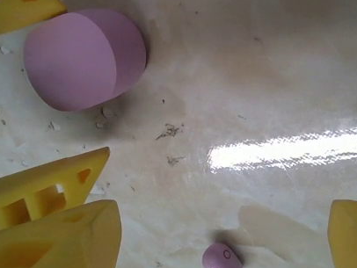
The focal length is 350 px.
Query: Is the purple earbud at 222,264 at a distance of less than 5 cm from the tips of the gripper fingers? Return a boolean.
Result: False
